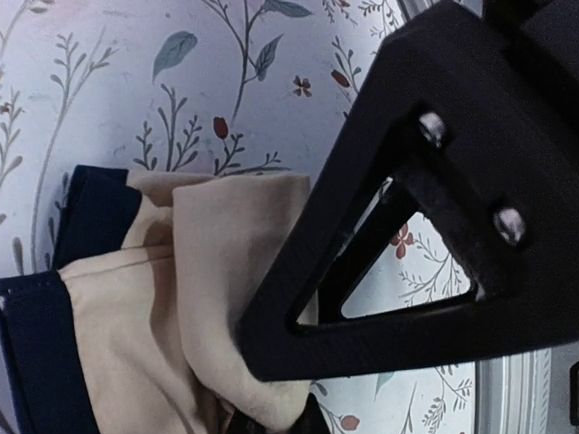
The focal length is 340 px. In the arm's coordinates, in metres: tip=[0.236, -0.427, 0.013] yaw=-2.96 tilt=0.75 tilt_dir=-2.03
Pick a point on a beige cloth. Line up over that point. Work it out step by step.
Beige cloth: at (158, 305)
Going straight down, the gripper lands at: (256, 393)
Gap right in the picture ~ -0.034 m
Gap up in the picture ~ 0.032 m
Picture right, in the arm's axes = (cos(yaw), sin(yaw)) = (cos(-2.96), sin(-2.96)) = (-0.984, -0.181)
Picture up, in the arm's axes = (-sin(yaw), cos(yaw)) = (0.181, -0.984)
Move = gap right * picture right + gap up * picture up = -0.034 * (-0.984, -0.181) + 0.032 * (0.181, -0.984) = (0.039, -0.025) m
New position = tip + move = (0.236, -0.427) + (0.039, -0.025) = (0.275, -0.452) m
Distance to move = sqrt(0.039**2 + (-0.025)**2) = 0.046 m
Lined up before moving (within 0.02 m)? 0.046 >= 0.02, so no
